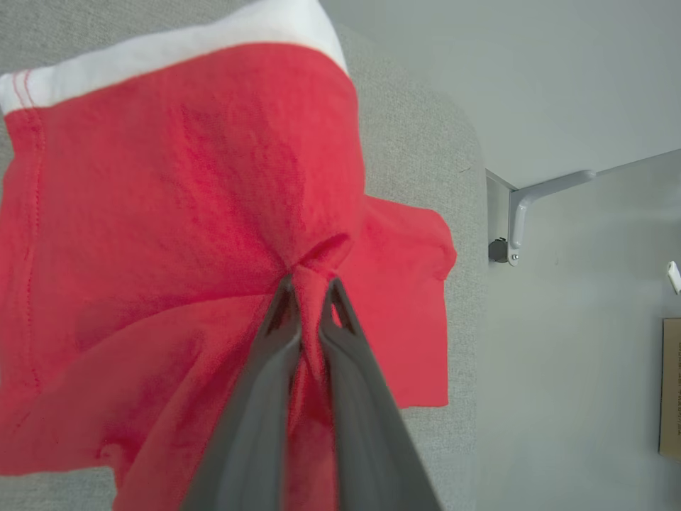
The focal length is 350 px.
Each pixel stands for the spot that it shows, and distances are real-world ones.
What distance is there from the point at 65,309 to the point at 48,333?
0.057 feet

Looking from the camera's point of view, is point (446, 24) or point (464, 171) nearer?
point (464, 171)

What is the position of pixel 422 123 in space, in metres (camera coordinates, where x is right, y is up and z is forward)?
(0.079, 0.129, 0.354)

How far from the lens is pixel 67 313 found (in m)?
0.129

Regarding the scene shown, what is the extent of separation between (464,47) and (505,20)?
6.3 centimetres

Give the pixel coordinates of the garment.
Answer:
(181, 233)

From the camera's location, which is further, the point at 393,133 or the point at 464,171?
the point at 464,171

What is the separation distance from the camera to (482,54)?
1.826 ft

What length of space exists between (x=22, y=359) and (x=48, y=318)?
25 mm

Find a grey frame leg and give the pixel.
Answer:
[522, 206]

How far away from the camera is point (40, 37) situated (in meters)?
0.162

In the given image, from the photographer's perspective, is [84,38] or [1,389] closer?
[1,389]

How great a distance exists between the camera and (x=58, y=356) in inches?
5.29

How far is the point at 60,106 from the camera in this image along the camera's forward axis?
0.127 m

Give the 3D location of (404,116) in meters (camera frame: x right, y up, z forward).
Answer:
(0.060, 0.132, 0.339)

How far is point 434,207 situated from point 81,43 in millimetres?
290

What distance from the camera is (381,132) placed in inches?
12.30

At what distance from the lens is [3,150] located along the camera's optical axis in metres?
0.144

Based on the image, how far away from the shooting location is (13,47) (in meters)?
0.153
